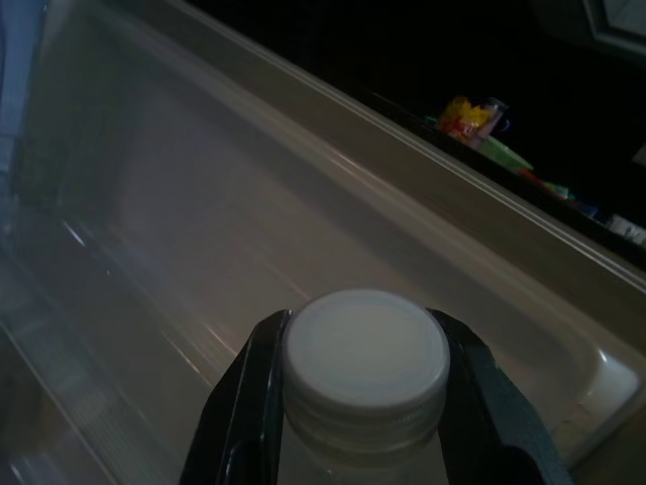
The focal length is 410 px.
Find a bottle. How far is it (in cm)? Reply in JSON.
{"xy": [366, 353], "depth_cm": 8.4}
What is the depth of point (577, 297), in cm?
14.3
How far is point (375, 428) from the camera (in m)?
0.076
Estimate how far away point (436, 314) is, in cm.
9.7
